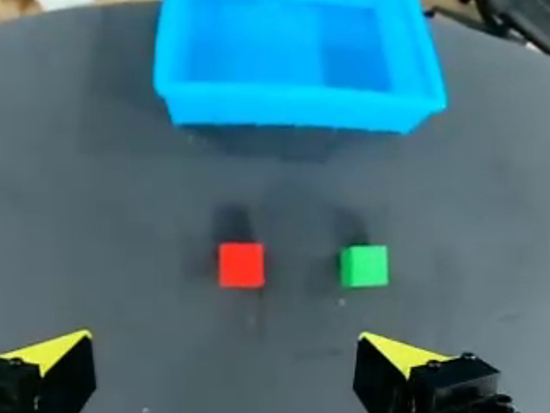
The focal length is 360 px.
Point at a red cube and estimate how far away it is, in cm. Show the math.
Location: (240, 257)
Endpoints: (220, 265), (263, 265)
Apparent size = 263 − 220 = 43 px
True size ≈ 3.1 cm
Distance = focal length × true size ÷ apparent size = 360 × 3.1 ÷ 43 = 26.0 cm
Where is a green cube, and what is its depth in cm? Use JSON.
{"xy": [364, 264], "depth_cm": 26.1}
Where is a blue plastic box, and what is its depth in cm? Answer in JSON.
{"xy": [280, 35], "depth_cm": 32.9}
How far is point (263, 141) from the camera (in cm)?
30.8
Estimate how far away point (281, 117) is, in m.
0.293
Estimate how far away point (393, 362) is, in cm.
7.8
